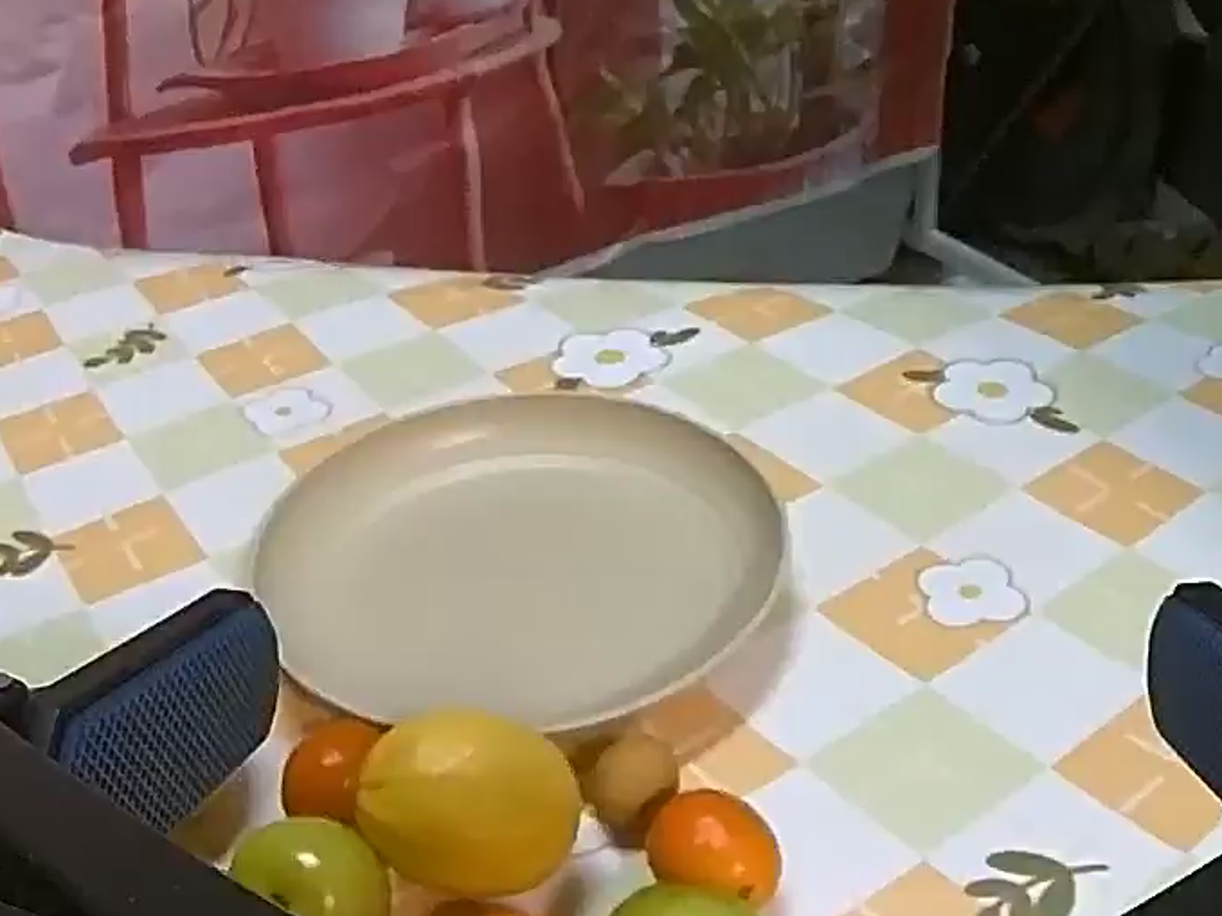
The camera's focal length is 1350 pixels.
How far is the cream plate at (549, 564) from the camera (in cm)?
49.8
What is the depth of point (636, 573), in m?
0.493
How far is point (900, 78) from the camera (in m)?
1.518
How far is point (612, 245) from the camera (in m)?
1.375
